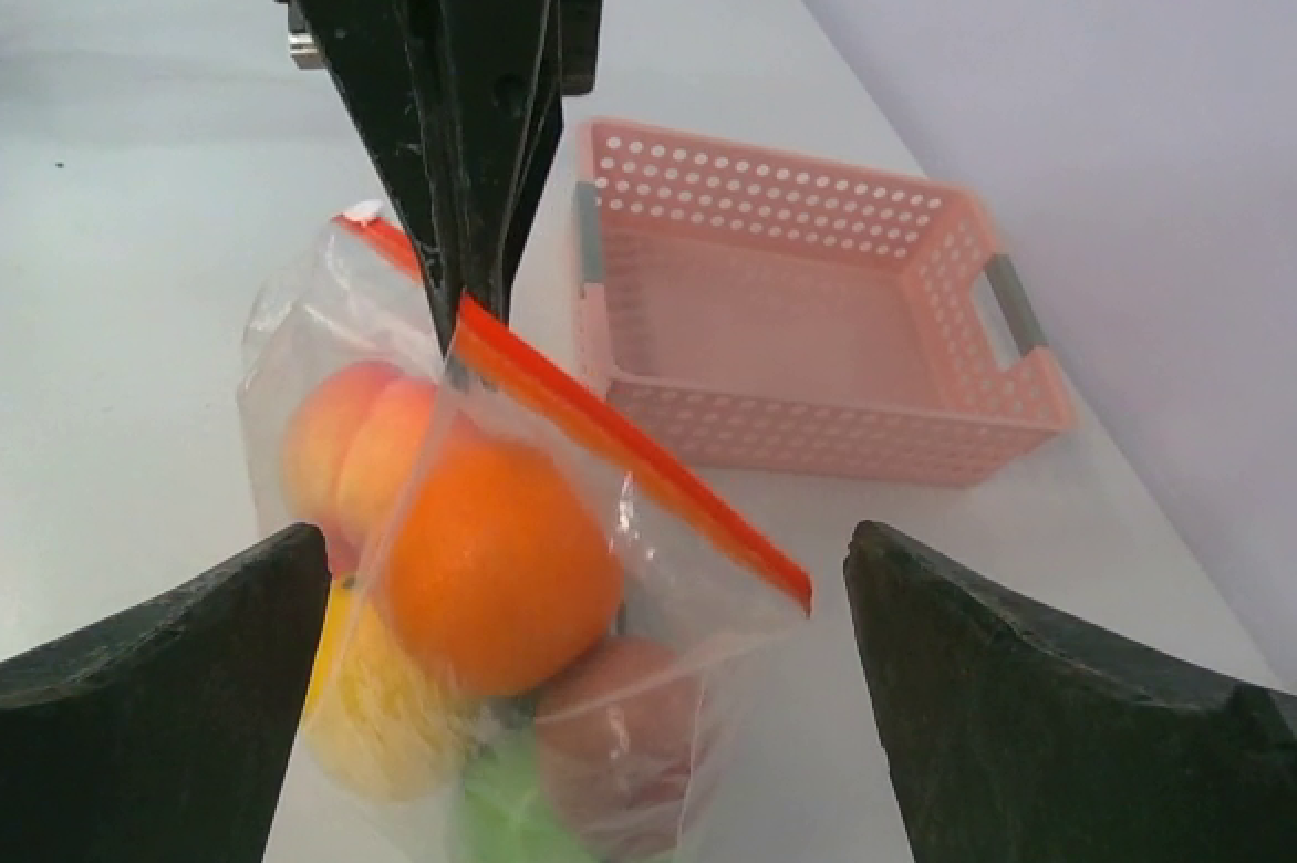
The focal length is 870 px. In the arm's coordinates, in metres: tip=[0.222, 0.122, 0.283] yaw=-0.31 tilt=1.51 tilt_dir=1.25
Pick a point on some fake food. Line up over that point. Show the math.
Fake food: pixel (490, 558)
Spot straight below the gripper: (437, 849)
Offset right in the picture ≈ -0.011 m (as if seen from straight overhead; perspective puts the point's pixel right of the landing spot)
Offset up in the picture ≈ 0.019 m
Picture right, in the arm's axes = (cos(yaw), sin(yaw)) = (cos(-0.31), sin(-0.31)) = (0.952, -0.305)
Picture up, in the arm's axes = (-sin(yaw), cos(yaw)) = (0.305, 0.952)
Move = offset right × picture right + offset up × picture up = -0.011 × (0.952, -0.305) + 0.019 × (0.305, 0.952) = (-0.005, 0.021) m
New position = tip + move = (0.222, 0.122) + (-0.005, 0.021) = (0.217, 0.143) m
Distance to move = √((-0.005)² + 0.021²) = 0.022 m
Lined up to begin with (within 0.02 m)? 0.022 ≥ 0.02, so no
